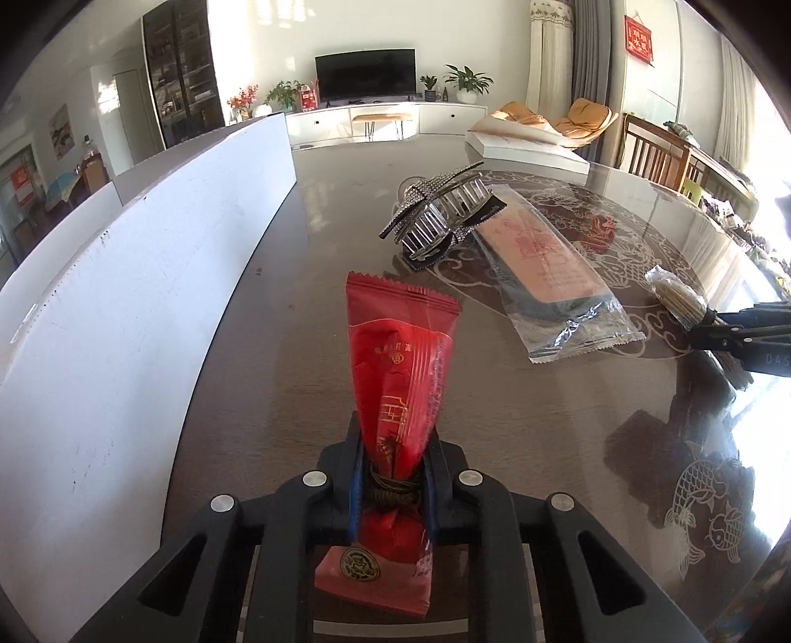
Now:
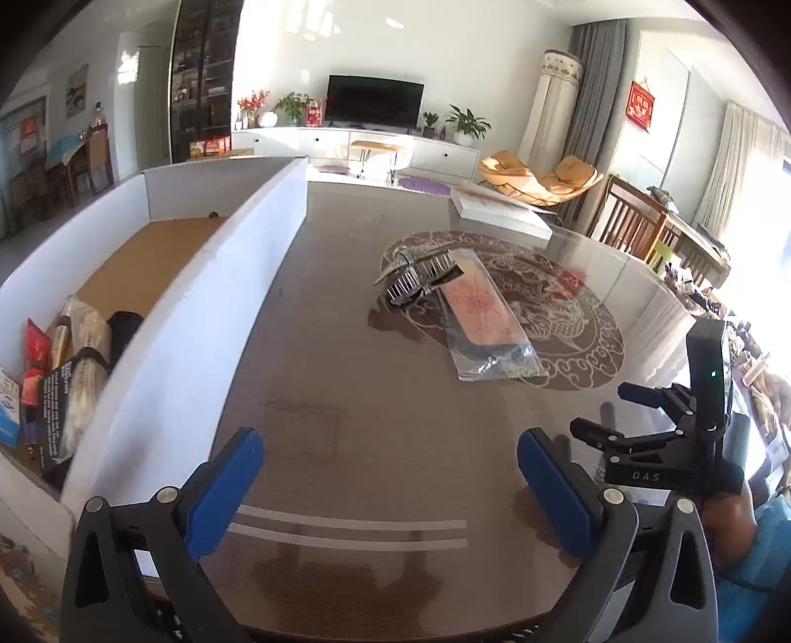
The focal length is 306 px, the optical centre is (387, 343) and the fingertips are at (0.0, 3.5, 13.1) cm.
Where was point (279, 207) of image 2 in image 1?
[250, 160]
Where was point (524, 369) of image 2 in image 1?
[614, 333]
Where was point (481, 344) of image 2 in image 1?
[552, 302]
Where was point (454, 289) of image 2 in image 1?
[496, 230]
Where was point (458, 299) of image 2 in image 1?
[505, 243]
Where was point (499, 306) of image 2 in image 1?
[560, 247]
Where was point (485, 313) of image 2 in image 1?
[546, 258]
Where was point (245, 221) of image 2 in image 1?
[193, 163]
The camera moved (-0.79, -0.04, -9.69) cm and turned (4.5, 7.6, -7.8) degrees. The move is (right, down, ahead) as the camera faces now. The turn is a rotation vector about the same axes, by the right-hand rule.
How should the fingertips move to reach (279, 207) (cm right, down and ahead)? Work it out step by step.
Match in image 1: (250, 160)
Lens distortion: too large to triangulate
Depth by eye ≈ 28.5 cm
Right of the camera ≈ -11.4 cm
Down from the camera ≈ -14.2 cm
Offset = (right, down, depth) - fingertips = (-11.4, -14.2, 28.5) - (0.0, 3.5, 13.1) = (-11.4, -17.7, 15.4) cm
Between the fingers? no
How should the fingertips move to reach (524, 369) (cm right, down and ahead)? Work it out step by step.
Match in image 1: (614, 333)
Lens distortion: too large to triangulate
Depth by eye ≈ 27.6 cm
Right of the camera ≈ 13.3 cm
Down from the camera ≈ 2.5 cm
Offset = (right, down, depth) - fingertips = (13.3, 2.5, 27.6) - (0.0, 3.5, 13.1) = (13.3, -1.0, 14.5) cm
Between the fingers? no
